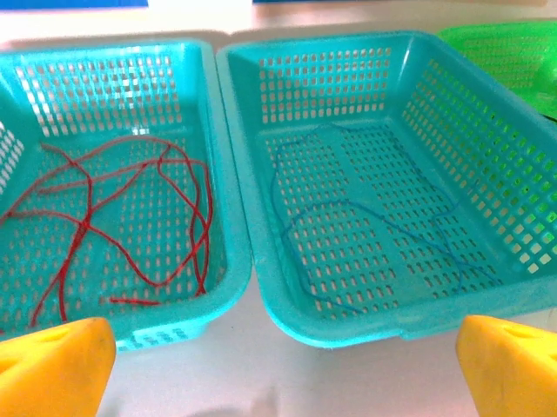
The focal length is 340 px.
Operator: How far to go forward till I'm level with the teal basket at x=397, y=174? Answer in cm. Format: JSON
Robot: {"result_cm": 29.8}
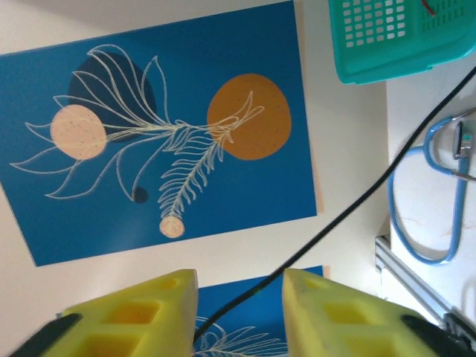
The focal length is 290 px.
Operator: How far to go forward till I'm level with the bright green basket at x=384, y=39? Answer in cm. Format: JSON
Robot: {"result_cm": 38.3}
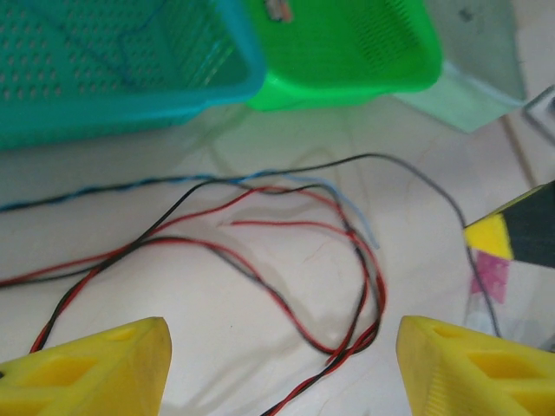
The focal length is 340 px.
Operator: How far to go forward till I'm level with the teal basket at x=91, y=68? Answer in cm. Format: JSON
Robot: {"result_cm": 26.0}
